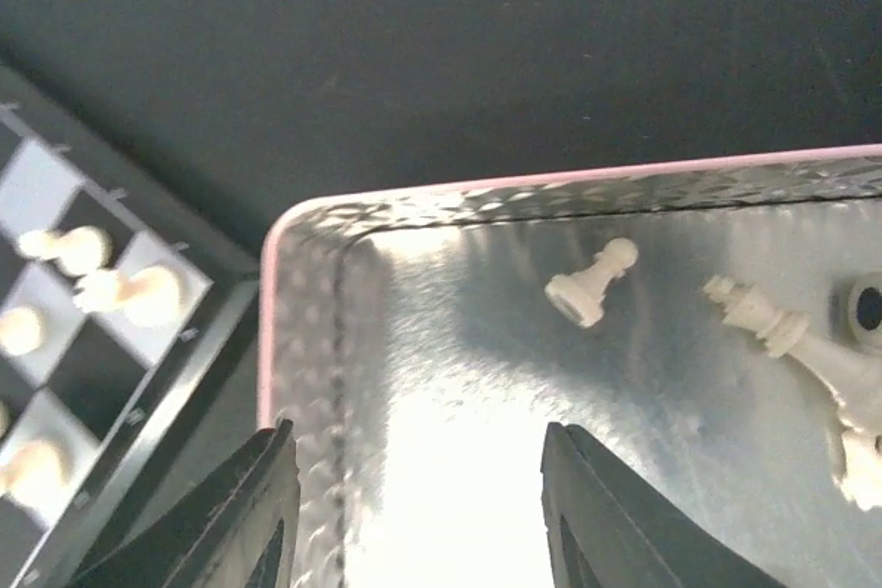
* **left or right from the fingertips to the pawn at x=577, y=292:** right
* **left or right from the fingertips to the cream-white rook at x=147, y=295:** left
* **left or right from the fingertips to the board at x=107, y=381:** left
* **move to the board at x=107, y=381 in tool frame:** left 9.9 cm / down 4.5 cm / forward 7.5 cm
